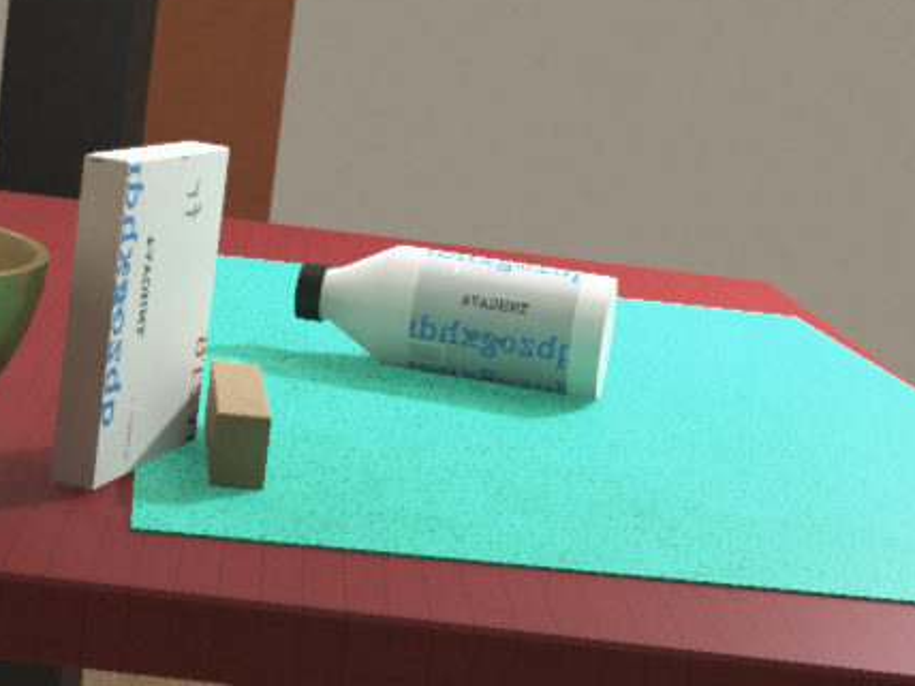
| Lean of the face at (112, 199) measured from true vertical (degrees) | 0 |
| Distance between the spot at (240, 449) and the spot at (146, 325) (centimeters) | 5.8 |
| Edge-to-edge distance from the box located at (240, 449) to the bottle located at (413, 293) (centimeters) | 15.2 |
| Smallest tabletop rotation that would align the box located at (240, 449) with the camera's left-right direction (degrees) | 81 |
